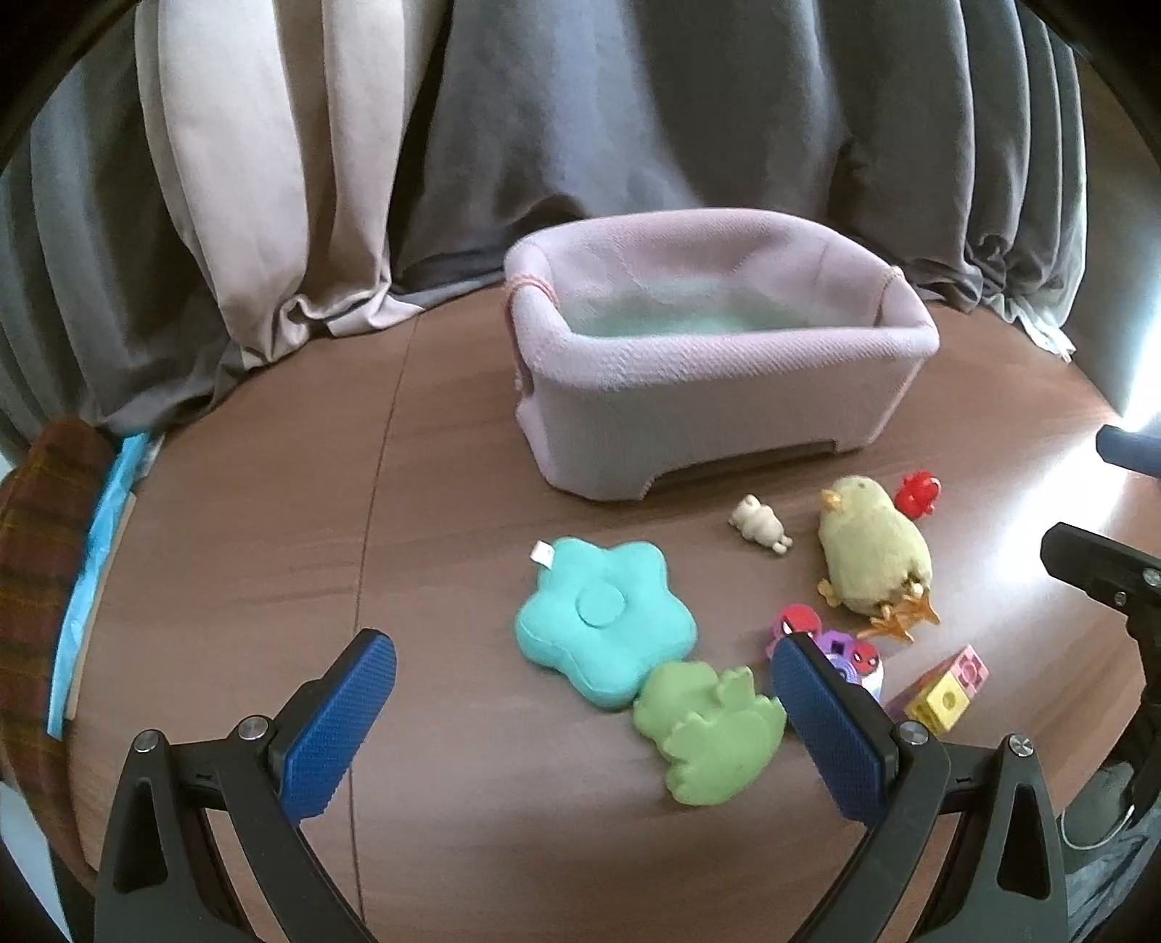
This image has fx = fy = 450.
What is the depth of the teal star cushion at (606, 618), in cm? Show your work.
Real span ~ 7.2 cm
Edge pixels: (566, 676), (656, 547)
Span in the image = sqrt((656 - 566)**2 + (676 - 547)**2) = 157 px
Depth = focal length * real span / span in the image = 450 * 7.2 / 157 = 20.6 cm
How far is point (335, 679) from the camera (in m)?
0.08
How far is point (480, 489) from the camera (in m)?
0.27
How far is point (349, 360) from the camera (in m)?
0.39
